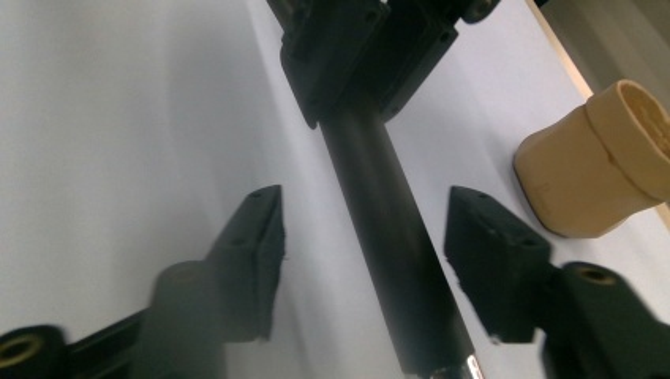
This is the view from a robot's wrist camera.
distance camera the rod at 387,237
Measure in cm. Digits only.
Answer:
9.0
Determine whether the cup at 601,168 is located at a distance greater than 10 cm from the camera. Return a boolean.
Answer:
true
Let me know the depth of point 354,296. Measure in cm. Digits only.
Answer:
15.6
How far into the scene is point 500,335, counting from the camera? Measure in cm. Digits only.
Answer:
7.6
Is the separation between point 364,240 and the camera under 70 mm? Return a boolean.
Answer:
false
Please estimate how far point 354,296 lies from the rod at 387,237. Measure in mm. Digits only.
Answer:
75
